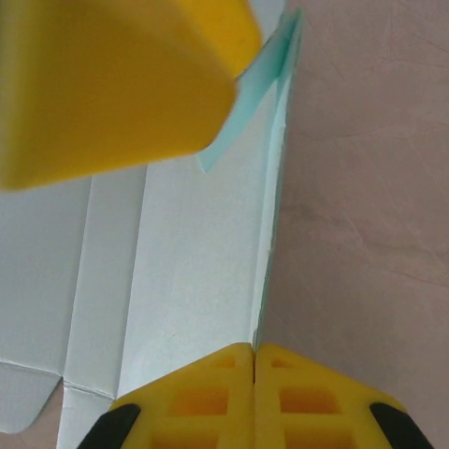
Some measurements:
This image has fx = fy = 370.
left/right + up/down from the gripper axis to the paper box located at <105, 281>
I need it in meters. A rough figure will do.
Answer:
The gripper should go 0.08 m left and 0.05 m down.
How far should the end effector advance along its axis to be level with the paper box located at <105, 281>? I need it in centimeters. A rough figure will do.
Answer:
It's 10 cm.
